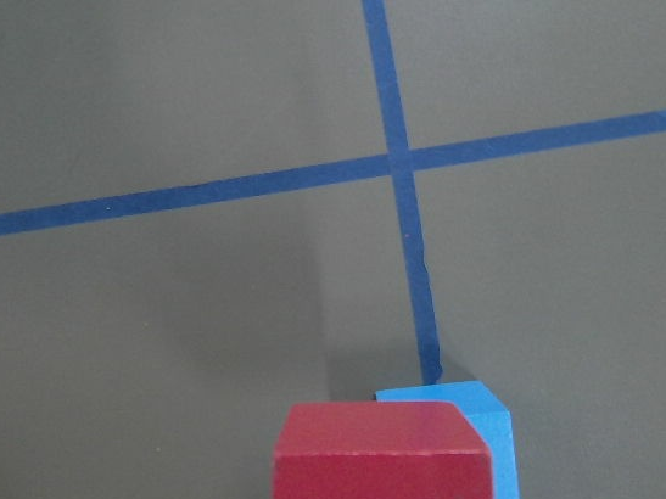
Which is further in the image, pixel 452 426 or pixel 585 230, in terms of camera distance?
pixel 585 230

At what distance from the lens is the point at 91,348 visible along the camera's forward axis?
0.868ft

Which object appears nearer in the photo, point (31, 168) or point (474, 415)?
point (474, 415)

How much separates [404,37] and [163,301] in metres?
0.166

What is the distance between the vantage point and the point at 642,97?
257mm

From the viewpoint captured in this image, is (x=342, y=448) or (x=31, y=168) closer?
(x=342, y=448)

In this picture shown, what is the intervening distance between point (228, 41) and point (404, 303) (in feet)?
0.480

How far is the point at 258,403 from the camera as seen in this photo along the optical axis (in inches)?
10.38

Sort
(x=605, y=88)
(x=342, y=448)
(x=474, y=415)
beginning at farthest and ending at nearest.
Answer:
1. (x=605, y=88)
2. (x=474, y=415)
3. (x=342, y=448)

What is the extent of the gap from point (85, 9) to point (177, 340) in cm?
16.0

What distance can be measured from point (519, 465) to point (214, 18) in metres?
0.250

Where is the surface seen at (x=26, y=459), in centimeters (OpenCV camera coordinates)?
(-14.3, 9.8, 26.6)

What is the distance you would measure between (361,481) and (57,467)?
0.639 feet

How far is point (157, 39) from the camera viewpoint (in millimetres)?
261

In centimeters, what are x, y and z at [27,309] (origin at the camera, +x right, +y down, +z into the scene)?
(-14.2, 2.8, 26.5)

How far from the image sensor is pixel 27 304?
26.5 centimetres

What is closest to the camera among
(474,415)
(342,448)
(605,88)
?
(342,448)

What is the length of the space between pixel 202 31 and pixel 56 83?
72 mm

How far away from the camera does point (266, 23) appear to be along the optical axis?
26.0 cm

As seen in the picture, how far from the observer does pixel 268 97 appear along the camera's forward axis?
0.261m

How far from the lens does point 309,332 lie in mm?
263

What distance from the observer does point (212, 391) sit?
264mm

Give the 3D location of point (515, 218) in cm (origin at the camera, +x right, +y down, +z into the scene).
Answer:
(8.4, -1.4, 26.0)
